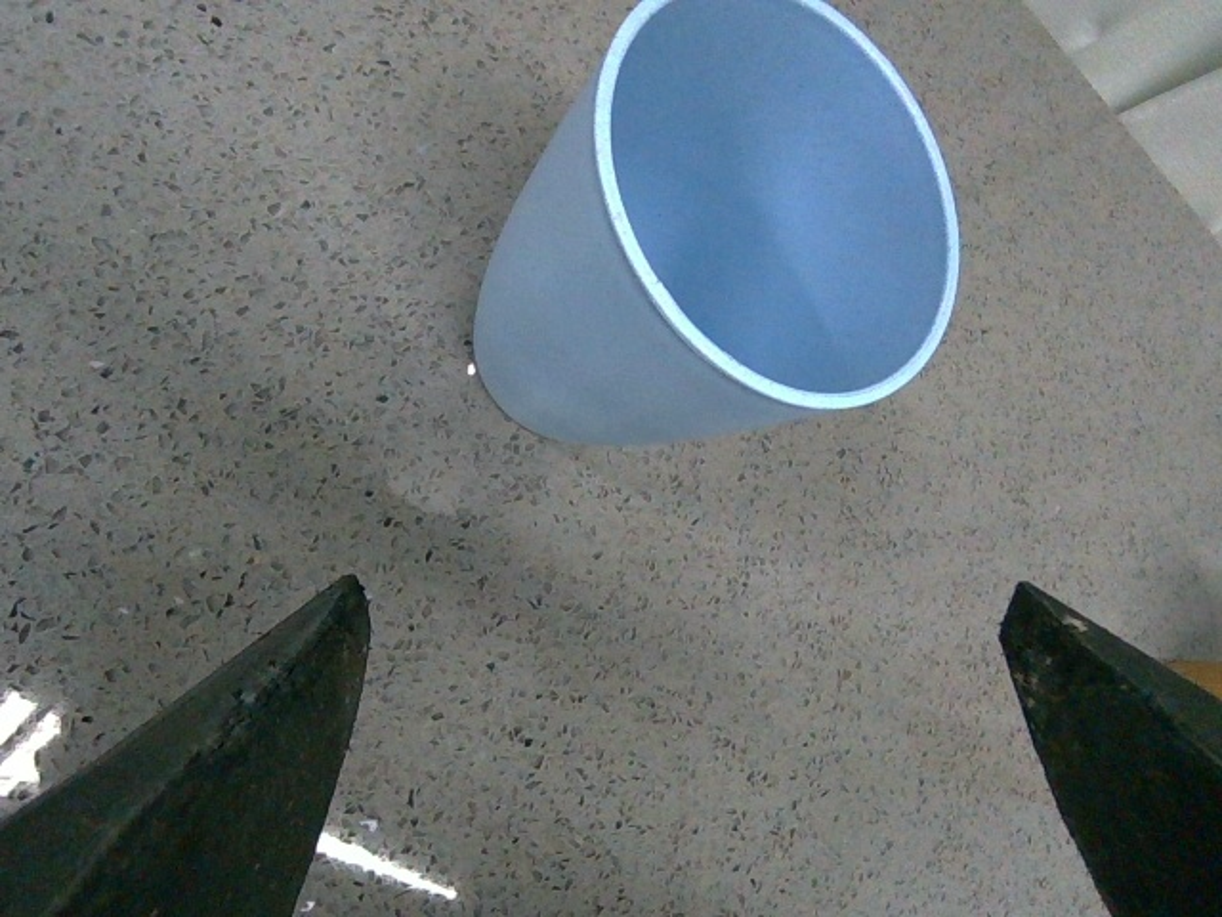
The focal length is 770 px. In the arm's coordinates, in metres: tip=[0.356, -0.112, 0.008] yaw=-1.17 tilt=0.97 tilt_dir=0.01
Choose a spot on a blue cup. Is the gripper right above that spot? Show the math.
Blue cup: pixel (743, 228)
Going straight down, the gripper lands at: (432, 665)
Offset right in the picture ≈ 0.044 m
Offset up in the picture ≈ 0.101 m
Picture right, in the arm's axes = (cos(yaw), sin(yaw)) = (cos(-1.17), sin(-1.17)) = (0.390, -0.921)
Picture up, in the arm's axes = (-sin(yaw), cos(yaw)) = (0.921, 0.390)
Move = offset right × picture right + offset up × picture up = 0.044 × (0.390, -0.921) + 0.101 × (0.921, 0.390) = (0.110, -0.001) m
Goal = tip + move = (0.356, -0.112) + (0.110, -0.001) = (0.466, -0.113) m
Length of the move = √(0.110² + (-0.001)²) = 0.110 m
Lined up (within 0.02 m)? 0.110 ≥ 0.02, so no
